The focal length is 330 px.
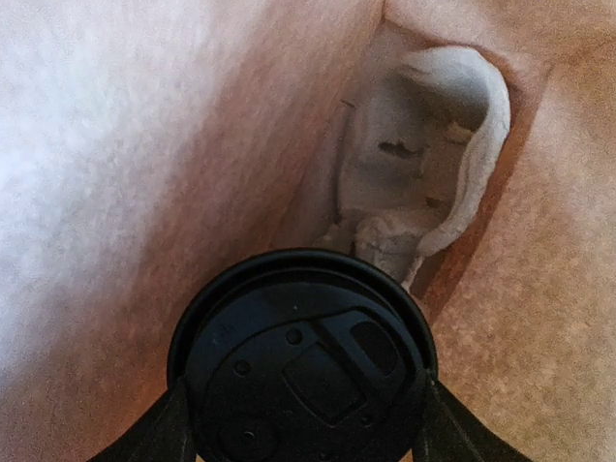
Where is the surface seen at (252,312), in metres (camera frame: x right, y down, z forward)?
(-0.015, 0.021, 0.085)

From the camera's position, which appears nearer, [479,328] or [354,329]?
[354,329]

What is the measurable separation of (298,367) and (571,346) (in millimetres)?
95

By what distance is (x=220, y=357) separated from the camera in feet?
0.271

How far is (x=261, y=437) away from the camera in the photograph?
7.8cm

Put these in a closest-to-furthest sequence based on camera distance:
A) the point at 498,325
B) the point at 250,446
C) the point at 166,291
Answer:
the point at 250,446, the point at 166,291, the point at 498,325

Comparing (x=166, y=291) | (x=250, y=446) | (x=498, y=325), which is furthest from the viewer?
(x=498, y=325)

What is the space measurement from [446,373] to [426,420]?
8.4 centimetres

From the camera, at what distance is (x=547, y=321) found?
0.101m

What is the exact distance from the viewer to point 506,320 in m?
0.122

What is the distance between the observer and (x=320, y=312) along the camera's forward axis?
86mm

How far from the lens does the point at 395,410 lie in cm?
8.0

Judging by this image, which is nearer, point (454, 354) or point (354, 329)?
point (354, 329)

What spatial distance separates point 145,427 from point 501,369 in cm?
12.8

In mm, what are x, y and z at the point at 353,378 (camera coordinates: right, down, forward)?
(12, 39, 82)

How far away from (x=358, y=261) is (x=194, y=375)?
0.056 metres

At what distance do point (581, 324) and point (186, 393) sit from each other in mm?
130

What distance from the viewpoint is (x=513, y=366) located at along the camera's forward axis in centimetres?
10.7

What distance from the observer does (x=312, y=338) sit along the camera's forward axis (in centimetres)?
8.5

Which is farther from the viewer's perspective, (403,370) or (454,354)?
(454,354)

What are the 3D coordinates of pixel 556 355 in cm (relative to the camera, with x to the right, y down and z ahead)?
(8.9, 4.5, 9.1)

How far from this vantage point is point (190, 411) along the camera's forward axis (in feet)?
0.259
